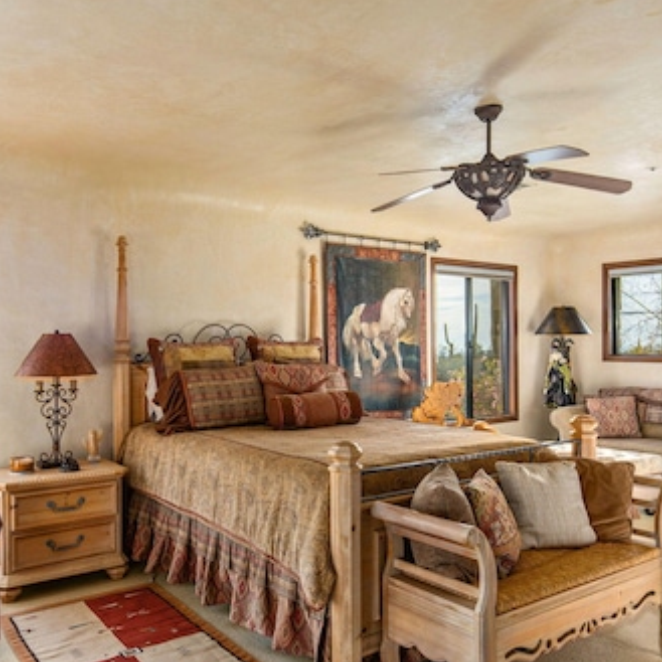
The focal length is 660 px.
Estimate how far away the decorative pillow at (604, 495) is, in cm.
284.4
